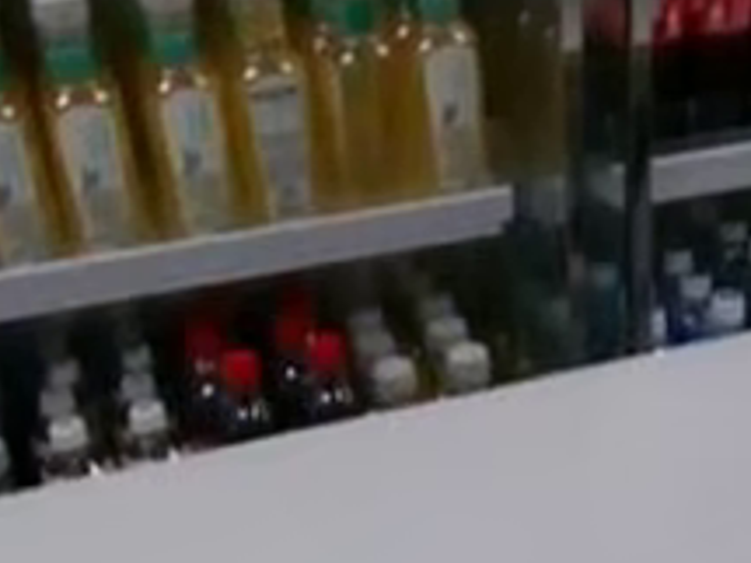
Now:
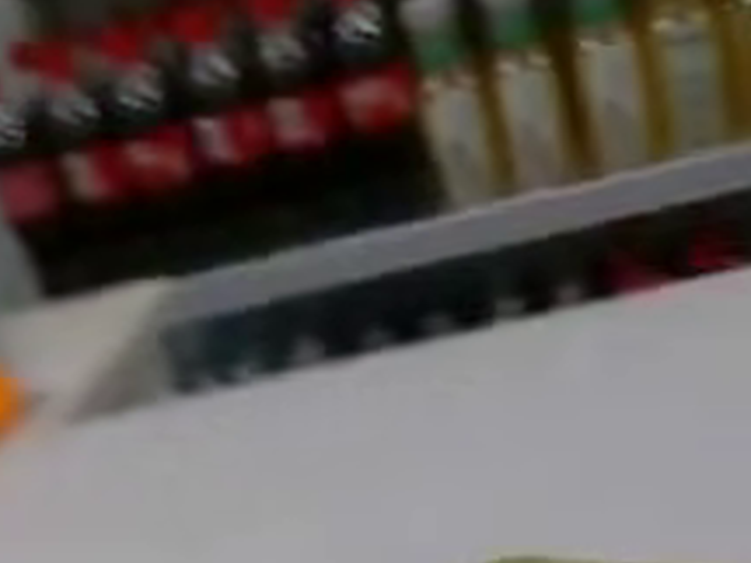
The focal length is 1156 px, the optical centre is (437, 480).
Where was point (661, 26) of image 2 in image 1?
[249, 75]
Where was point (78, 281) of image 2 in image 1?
out of view
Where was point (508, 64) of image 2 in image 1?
[64, 98]
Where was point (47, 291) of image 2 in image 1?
out of view
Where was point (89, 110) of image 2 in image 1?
out of view
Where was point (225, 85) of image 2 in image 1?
out of view
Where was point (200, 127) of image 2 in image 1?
out of view
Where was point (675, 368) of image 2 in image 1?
out of view
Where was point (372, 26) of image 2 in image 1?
out of view
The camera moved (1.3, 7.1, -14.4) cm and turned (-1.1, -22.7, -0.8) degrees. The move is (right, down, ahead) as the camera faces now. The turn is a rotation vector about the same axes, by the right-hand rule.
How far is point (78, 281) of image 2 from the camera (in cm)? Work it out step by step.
In image 1: out of view, so can't triangulate
Depth ≈ 116.4 cm
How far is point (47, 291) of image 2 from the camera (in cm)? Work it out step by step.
In image 1: out of view, so can't triangulate
Depth ≈ 117.7 cm
